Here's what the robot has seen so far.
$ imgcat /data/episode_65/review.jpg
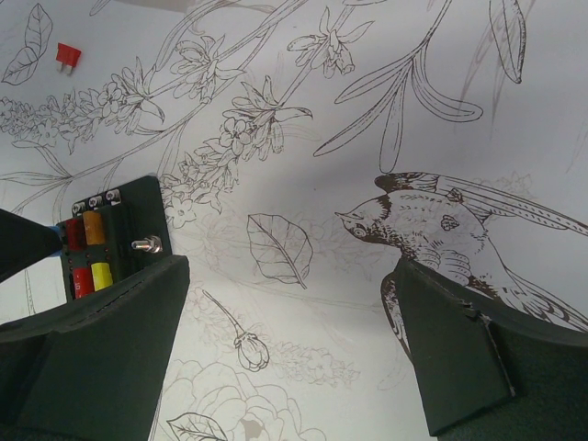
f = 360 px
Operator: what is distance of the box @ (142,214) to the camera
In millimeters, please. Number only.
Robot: 223
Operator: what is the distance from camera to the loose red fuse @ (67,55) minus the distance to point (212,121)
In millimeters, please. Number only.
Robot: 39
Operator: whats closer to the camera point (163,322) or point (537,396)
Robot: point (537,396)
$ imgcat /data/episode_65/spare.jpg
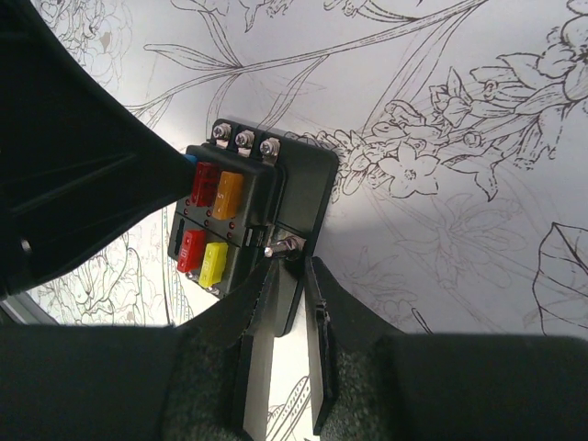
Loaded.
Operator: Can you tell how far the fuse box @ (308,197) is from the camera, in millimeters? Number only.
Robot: 148
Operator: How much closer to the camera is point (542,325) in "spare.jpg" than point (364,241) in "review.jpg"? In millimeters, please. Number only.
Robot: 72
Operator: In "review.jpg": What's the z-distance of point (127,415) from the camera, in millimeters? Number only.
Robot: 97
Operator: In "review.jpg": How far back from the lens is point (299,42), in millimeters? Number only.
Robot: 197
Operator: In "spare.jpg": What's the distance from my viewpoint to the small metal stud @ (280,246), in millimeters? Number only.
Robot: 148
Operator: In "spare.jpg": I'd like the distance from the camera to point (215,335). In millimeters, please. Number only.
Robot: 71
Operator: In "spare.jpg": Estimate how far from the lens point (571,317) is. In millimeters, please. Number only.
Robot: 105
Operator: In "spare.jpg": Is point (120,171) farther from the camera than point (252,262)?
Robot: no
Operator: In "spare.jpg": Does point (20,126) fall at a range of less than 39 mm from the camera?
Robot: no
